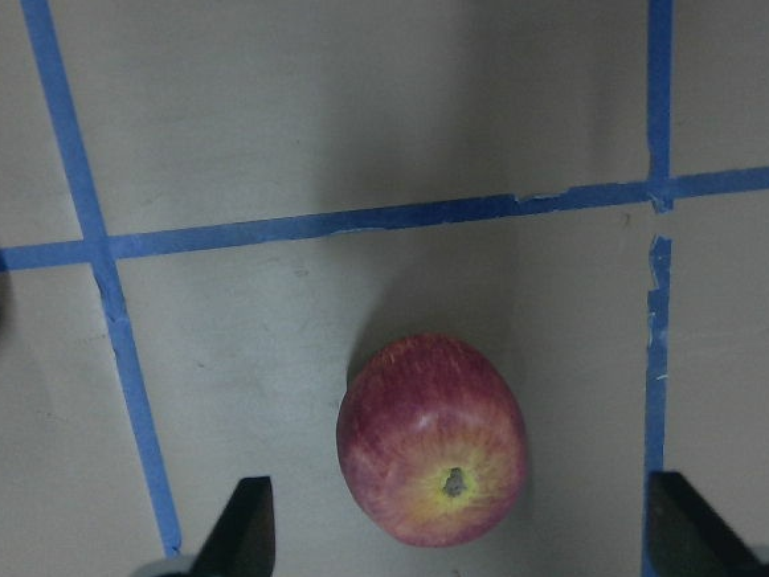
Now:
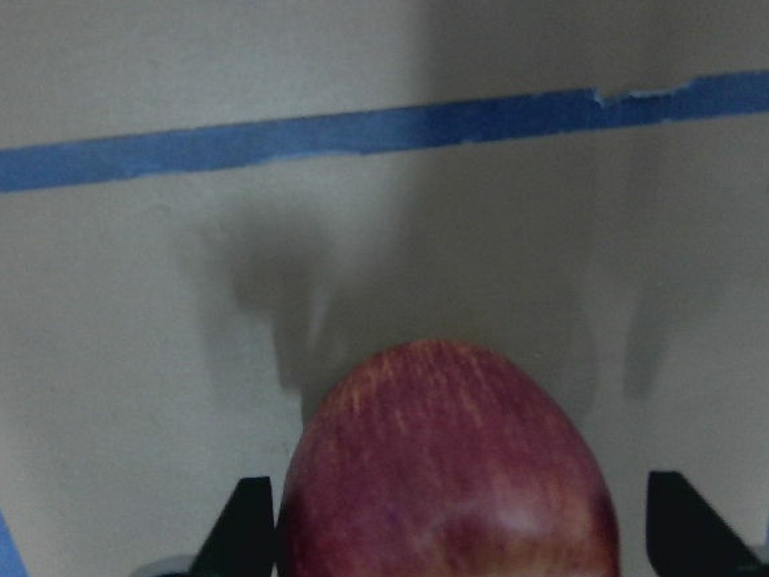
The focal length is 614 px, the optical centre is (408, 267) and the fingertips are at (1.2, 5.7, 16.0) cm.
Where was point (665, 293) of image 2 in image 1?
[562, 308]
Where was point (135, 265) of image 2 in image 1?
[257, 290]
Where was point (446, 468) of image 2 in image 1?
[441, 389]
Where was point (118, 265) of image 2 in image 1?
[247, 291]
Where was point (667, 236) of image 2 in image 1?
[561, 275]
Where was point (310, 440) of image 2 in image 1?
[363, 377]
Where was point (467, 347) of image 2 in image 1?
[454, 338]
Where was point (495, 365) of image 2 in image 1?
[468, 349]
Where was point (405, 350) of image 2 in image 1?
[420, 336]
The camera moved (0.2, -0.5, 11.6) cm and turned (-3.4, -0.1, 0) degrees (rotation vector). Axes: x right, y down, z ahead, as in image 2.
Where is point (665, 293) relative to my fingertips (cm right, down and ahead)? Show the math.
Same point in image 1: (562, 308)
Lens distortion: small
Corrected for the turn = (562, 308) rotated by (3.4, 0.1, 0) degrees = (563, 272)
Shift in x = 563 − 665 = -102 px
Pixels from centre = 563 − 408 = 155 px
Depth = (focal length × move right − pixels from centre × move ahead) / shift = (614 × 0.2 − 155 × 11.6) / (-102) = (122.8 − 1798) / (-102) = -1675.2 / (-102) = 16.4 cm
Right of the camera = (x − centre x) × depth / focal length = (665 − 408) × 16.4 / 614 = 6.9 cm
Down from the camera = (y − centre y) × depth / focal length = (293 − 267) × 16.4 / 614 = 0.7 cm
Offset = (right, down, depth) − fingertips = (6.9, 0.7, 16.4) − (1.2, 5.7, 16.0) = (5.7, -5.0, 0.4) cm
Between the fingers? no
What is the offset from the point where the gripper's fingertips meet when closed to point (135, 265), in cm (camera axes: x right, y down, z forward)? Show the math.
Same point in image 1: (257, 290)
Lens distortion: small
Corrected for the turn = (257, 290) rotated by (3.4, 0.1, 0) degrees = (258, 254)
Shift in x = 258 − 135 = 123 px
Pixels from centre = 258 − 408 = -150 px
Depth = (focal length × move right − pixels from centre × move ahead) / shift = (614 × 0.2 − (-150) × 11.6) / 123 = (122.8 − (-1740)) / 123 = 1862.8 / 123 = 15.1 cm
Right of the camera = (x − centre x) × depth / focal length = (135 − 408) × 15.1 / 614 = -6.7 cm
Down from the camera = (y − centre y) × depth / focal length = (265 − 267) × 15.1 / 614 = 0.0 cm
Offset = (right, down, depth) − fingertips = (-6.7, 0.0, 15.1) − (1.2, 5.7, 16.0) = (-7.9, -5.7, -0.9) cm
Between the fingers? no
